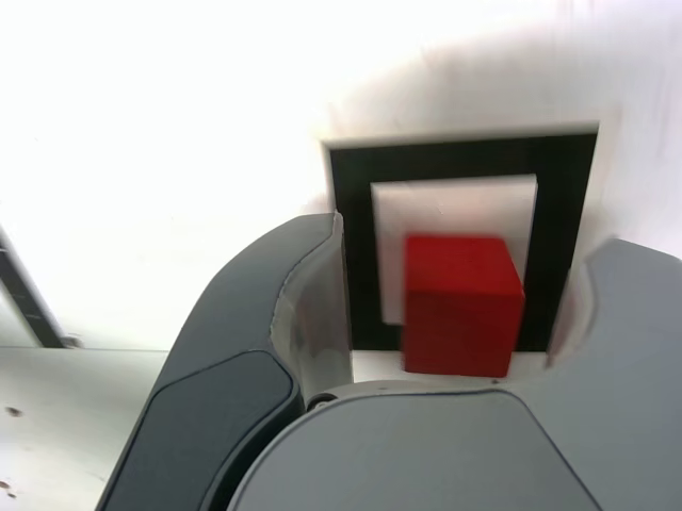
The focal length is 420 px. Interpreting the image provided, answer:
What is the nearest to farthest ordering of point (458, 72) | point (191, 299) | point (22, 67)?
point (458, 72) < point (22, 67) < point (191, 299)

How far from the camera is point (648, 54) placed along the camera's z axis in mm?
130

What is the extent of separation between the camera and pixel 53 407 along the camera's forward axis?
27.9 centimetres

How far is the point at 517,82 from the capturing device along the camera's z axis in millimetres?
139

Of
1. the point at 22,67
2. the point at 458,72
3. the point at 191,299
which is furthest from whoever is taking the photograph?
the point at 191,299

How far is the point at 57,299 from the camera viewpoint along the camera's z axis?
0.225 meters

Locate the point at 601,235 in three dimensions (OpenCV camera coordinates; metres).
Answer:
(0.104, -0.008, 0.163)

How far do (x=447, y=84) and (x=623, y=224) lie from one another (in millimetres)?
88

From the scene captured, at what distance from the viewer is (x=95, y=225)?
195 millimetres

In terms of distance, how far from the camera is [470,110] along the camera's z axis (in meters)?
0.146

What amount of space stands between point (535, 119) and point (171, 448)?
0.147m

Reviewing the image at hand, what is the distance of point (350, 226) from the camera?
177 millimetres

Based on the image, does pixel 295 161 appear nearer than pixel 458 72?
No

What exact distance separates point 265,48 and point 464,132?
0.077 metres

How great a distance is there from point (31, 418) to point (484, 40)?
358 millimetres

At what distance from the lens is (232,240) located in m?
0.189

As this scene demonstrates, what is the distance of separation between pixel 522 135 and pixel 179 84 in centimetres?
12.8

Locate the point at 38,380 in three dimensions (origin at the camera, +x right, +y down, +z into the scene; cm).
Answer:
(-19.3, 8.0, 26.6)

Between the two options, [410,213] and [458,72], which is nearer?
[458,72]

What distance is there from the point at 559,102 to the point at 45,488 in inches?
17.69

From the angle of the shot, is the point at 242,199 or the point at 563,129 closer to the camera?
the point at 563,129

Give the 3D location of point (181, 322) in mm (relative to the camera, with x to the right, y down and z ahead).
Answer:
(-83, 35, 220)

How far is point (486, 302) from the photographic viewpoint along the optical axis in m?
0.140
